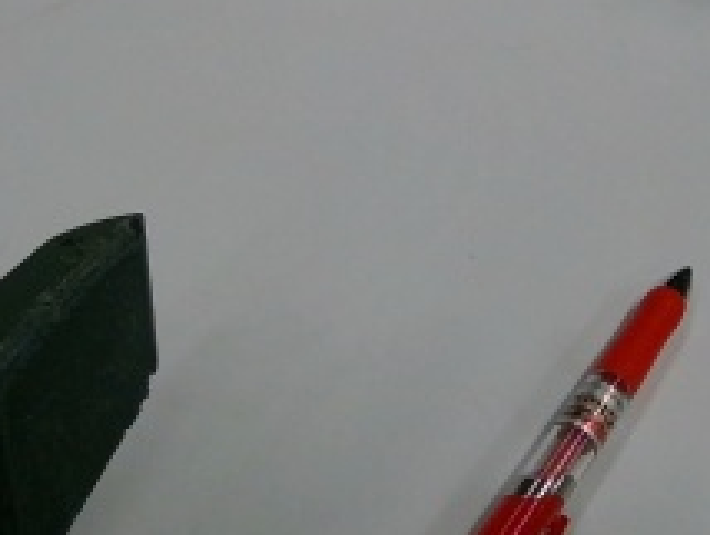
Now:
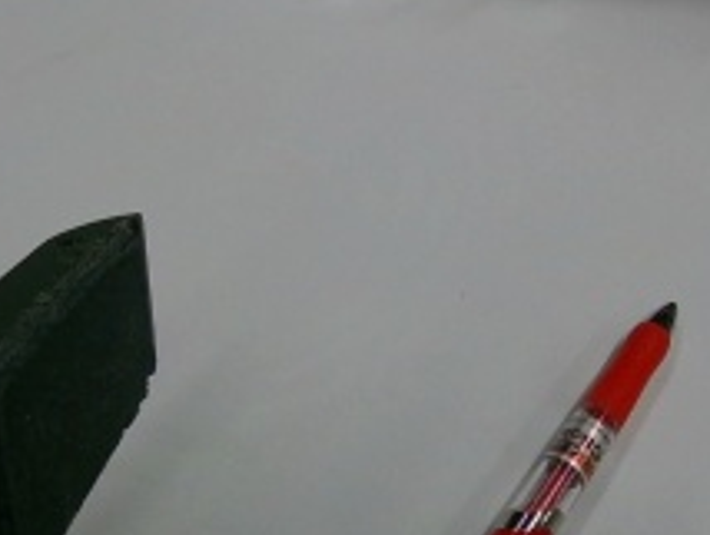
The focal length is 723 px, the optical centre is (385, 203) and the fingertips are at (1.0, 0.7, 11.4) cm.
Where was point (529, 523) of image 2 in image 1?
[540, 490]
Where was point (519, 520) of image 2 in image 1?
[529, 486]
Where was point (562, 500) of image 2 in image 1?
[574, 466]
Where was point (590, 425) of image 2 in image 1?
[603, 390]
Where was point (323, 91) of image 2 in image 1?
[335, 56]
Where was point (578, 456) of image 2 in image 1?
[591, 422]
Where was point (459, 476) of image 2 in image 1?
[467, 442]
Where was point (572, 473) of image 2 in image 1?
[585, 439]
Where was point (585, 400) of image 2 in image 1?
[598, 365]
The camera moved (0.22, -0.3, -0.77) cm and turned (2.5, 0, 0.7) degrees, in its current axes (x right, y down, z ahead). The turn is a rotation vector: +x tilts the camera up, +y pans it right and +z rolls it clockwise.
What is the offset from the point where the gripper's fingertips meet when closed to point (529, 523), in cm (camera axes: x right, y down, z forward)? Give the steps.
Same point in image 1: (540, 490)
Lens distortion: small
Corrected for the turn = (540, 490) rotated by (-2.5, 0, -0.7) degrees = (547, 525)
Disparity in x = 547 − 529 = 18 px
Pixels from centre = 547 − 385 = 162 px
Depth = (focal length × move right − pixels from centre × move ahead) ÷ disparity = (723 × 0.22 − 162 × (-0.77)) ÷ 18 = (159.06 − (-124.74)) ÷ 18 = 283.8 ÷ 18 = 15.8 cm
Right of the camera = (x − centre x) × depth ÷ focal length = (529 − 385) × 15.8 ÷ 723 = 3.1 cm
Down from the camera = (y − centre y) × depth ÷ focal length = (523 − 203) × 15.8 ÷ 723 = 7.0 cm
Offset = (right, down, depth) − fingertips = (3.1, 7.0, 15.8) − (1.0, 0.7, 11.4) = (2.1, 6.3, 4.4) cm
Between the fingers? no
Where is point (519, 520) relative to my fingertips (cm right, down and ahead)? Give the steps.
Same point in image 1: (529, 486)
Lens distortion: small
Corrected for the turn = (529, 486) rotated by (-2.5, 0, -0.7) degrees = (535, 521)
Disparity in x = 535 − 519 = 16 px
Pixels from centre = 535 − 385 = 150 px
Depth = (focal length × move right − pixels from centre × move ahead) ÷ disparity = (723 × 0.22 − 150 × (-0.77)) ÷ 16 = (159.06 − (-115.5)) ÷ 16 = 274.56 ÷ 16 = 17.2 cm
Right of the camera = (x − centre x) × depth ÷ focal length = (519 − 385) × 17.2 ÷ 723 = 3.2 cm
Down from the camera = (y − centre y) × depth ÷ focal length = (520 − 203) × 17.2 ÷ 723 = 7.5 cm
Offset = (right, down, depth) − fingertips = (3.2, 7.5, 17.2) − (1.0, 0.7, 11.4) = (2.2, 6.8, 5.8) cm
Between the fingers? no
